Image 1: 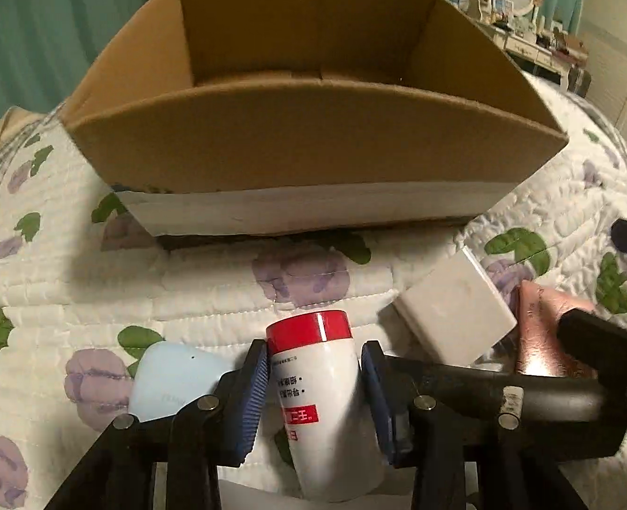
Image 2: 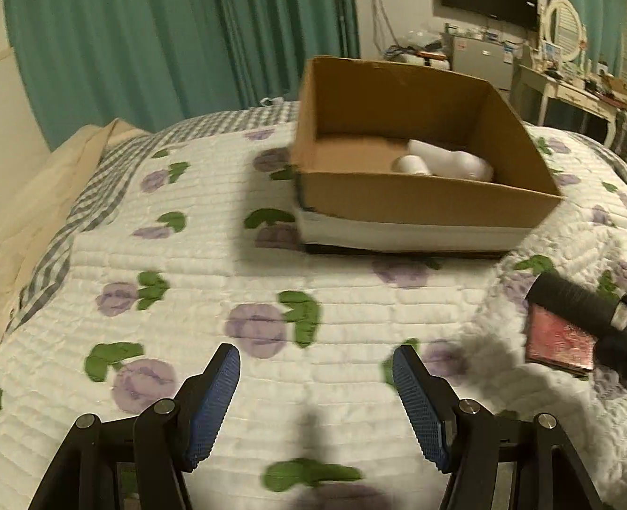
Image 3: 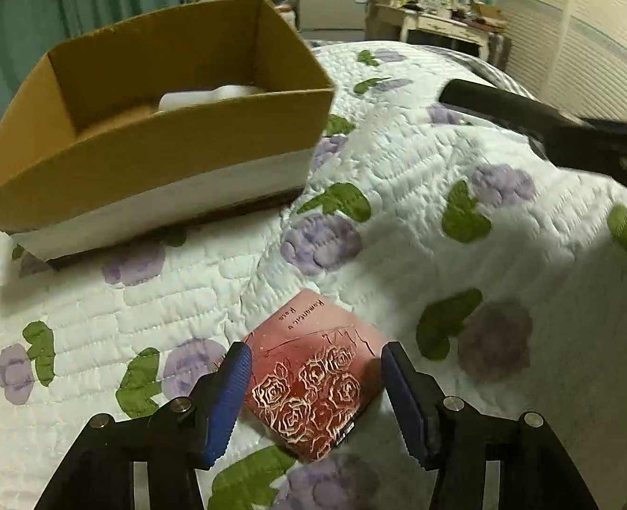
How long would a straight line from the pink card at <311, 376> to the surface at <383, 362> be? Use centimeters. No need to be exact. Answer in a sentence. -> A straight line from the pink card at <311, 376> to the surface at <383, 362> would be 3 centimetres long.
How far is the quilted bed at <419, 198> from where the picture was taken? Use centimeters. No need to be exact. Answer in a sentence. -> The range from the camera to the quilted bed at <419, 198> is 19 centimetres.
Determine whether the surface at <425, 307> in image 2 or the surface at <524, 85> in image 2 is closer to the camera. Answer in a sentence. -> Checking the surface at <425, 307> in image 2 against the surface at <524, 85> in image 2, the one with less depth is the surface at <425, 307> in image 2.
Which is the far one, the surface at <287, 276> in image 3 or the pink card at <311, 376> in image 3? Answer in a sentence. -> When the surface at <287, 276> in image 3 and the pink card at <311, 376> in image 3 are compared by camera distance, the farther is the surface at <287, 276> in image 3.
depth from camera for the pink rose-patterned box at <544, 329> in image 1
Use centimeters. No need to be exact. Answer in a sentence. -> Along the camera's viewing axis, the pink rose-patterned box at <544, 329> in image 1 is 12 centimetres out.
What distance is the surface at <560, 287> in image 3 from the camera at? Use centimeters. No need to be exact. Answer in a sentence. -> The distance between the lens and the surface at <560, 287> in image 3 is 11 centimetres.
